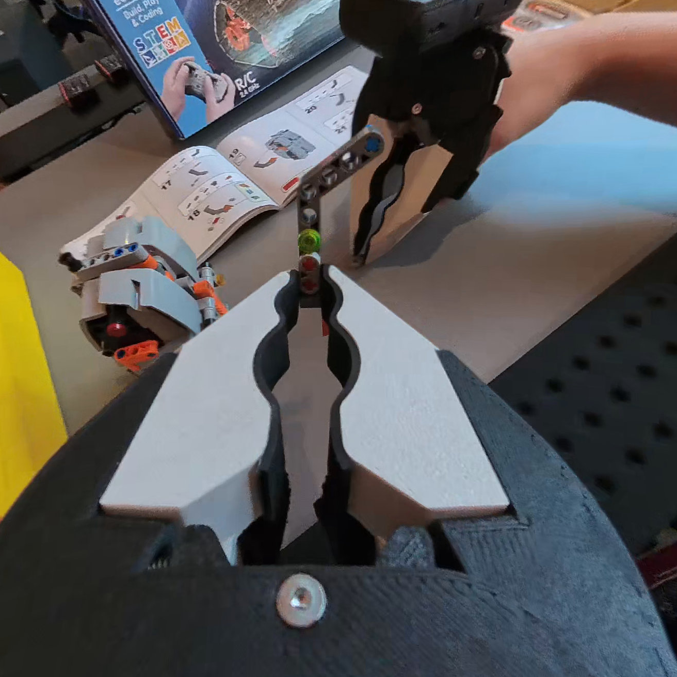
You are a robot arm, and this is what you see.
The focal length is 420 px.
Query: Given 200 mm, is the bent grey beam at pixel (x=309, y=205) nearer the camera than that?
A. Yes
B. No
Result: A
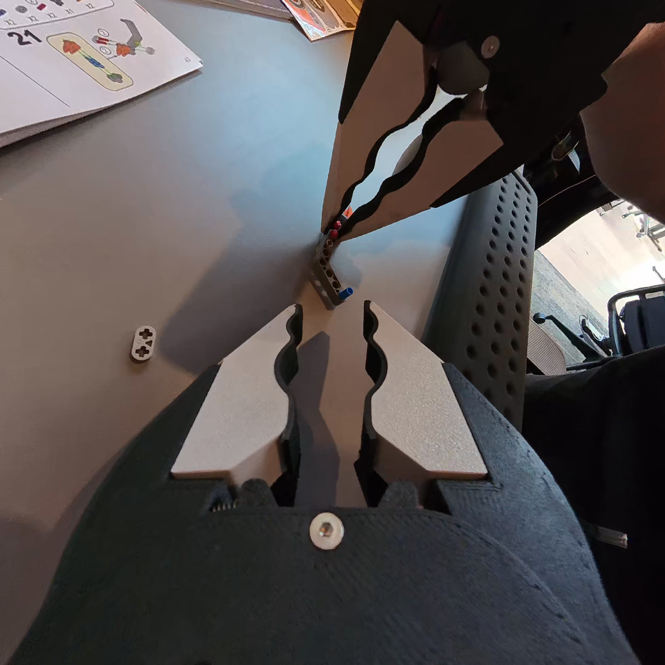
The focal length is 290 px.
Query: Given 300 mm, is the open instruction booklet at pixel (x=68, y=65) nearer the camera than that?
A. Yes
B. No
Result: A
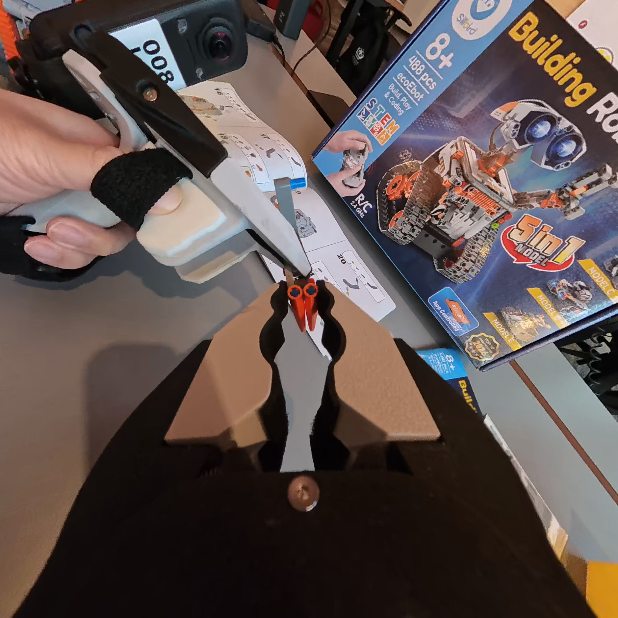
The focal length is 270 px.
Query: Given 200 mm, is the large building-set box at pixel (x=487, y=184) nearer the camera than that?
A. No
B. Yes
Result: A
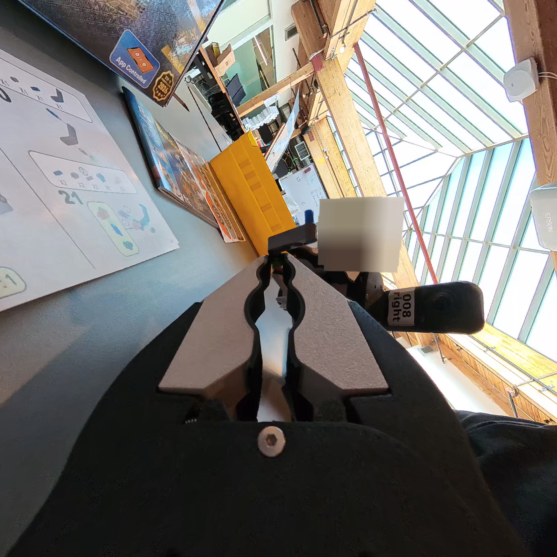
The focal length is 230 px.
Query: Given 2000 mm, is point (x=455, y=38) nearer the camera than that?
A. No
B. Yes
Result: A
